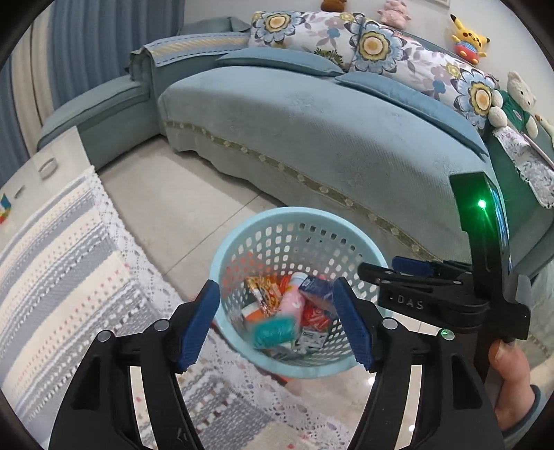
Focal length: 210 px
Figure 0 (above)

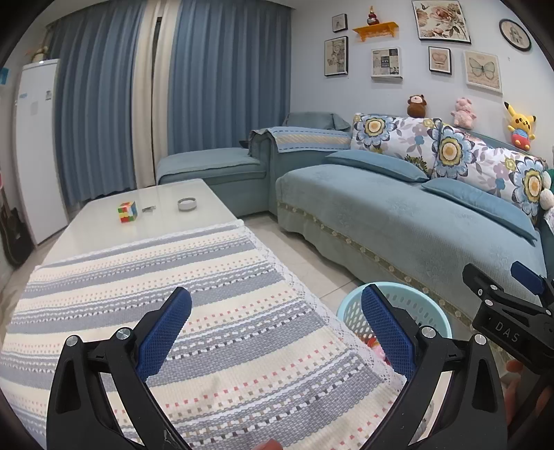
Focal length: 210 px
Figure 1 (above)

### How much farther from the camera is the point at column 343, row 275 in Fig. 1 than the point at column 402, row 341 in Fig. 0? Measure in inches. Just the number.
36.5

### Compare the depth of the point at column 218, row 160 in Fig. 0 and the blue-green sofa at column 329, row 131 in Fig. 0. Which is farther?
point at column 218, row 160 in Fig. 0

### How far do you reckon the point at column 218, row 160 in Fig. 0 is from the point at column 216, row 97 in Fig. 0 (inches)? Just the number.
11.0

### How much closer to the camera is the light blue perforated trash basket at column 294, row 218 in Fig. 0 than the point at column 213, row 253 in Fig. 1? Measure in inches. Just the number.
3.4

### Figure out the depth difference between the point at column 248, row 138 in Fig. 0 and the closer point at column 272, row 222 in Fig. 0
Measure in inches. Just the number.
12.1

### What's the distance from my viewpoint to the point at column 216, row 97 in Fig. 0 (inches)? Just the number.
24.6

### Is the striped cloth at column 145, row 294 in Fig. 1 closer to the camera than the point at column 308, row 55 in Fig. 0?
Yep

